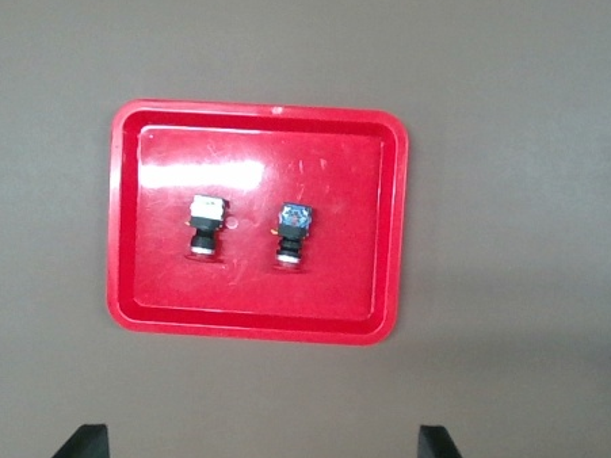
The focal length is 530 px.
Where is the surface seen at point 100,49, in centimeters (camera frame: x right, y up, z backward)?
(-23.8, 20.9, -61.7)

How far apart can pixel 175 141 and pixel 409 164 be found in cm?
27.6

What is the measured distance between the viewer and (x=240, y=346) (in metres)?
0.63

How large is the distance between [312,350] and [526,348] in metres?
0.26

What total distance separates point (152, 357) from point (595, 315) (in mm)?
536

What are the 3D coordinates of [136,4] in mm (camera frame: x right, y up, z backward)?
(-196, 259, -616)

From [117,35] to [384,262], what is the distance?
1.331 feet

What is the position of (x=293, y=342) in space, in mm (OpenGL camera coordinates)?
(-15, -137, -627)

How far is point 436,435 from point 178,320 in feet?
1.67

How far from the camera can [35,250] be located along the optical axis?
62.4cm

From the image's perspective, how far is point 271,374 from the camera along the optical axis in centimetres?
62.9

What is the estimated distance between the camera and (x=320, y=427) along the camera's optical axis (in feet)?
2.07

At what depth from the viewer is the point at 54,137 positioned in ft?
2.04

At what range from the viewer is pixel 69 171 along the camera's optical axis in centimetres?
62.1

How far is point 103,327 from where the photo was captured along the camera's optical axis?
0.63 meters

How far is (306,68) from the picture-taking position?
61.8 centimetres

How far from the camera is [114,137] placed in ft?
1.95

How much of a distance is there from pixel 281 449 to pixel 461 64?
1.660 feet
